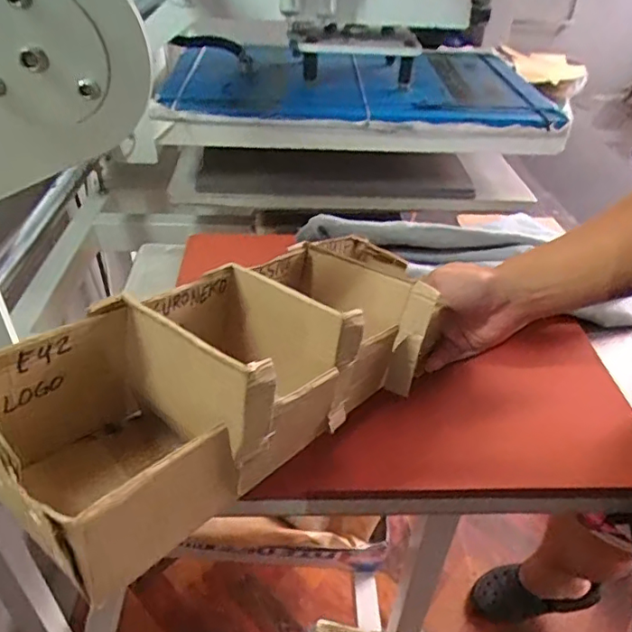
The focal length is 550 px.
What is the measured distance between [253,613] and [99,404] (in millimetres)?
1026

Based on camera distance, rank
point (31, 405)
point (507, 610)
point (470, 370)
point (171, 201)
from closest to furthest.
point (31, 405)
point (470, 370)
point (171, 201)
point (507, 610)

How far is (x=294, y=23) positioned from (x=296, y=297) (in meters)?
0.625

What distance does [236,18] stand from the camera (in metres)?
0.881

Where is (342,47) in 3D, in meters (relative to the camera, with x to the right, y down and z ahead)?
(0.043, -0.437, 0.902)

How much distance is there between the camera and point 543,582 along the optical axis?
1100mm

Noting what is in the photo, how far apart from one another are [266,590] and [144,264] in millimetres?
861

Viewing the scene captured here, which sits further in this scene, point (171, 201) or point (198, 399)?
point (171, 201)

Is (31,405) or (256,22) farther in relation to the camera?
(256,22)

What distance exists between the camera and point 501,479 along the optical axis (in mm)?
455

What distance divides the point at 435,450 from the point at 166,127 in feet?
1.864

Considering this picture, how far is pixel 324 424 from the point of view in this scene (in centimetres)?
39.7

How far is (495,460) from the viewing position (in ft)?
1.540

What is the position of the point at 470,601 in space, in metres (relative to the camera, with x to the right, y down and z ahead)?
(0.339, 0.625, 1.214)

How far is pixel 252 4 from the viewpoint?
2.967ft

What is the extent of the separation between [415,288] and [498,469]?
0.167 m

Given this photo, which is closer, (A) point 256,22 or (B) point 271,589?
(A) point 256,22

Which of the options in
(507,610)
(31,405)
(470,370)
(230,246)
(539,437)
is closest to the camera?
(31,405)

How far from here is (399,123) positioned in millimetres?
801

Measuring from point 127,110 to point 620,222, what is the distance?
0.426 meters

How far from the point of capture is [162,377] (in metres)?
0.345

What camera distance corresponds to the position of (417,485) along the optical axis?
0.445 meters

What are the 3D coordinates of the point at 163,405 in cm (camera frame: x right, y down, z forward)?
(-9.7, 5.7, 35.2)
